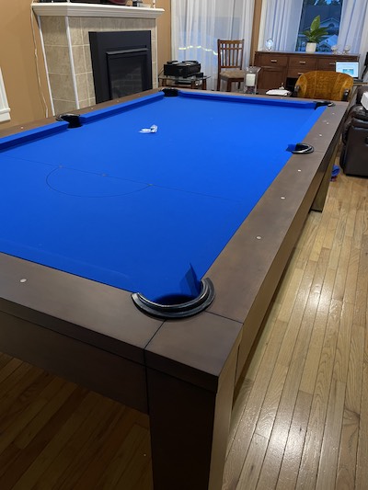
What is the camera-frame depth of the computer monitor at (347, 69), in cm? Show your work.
Opposite edges: (335, 69), (358, 69)
True size parallel to the image plane ~ 29.9 cm
Size in the image = 358 - 335 = 23 px
Focal length ~ 380 px
Distance = focal length * true size / size in the image = 380 * 29.9 / 23 = 494.0 cm
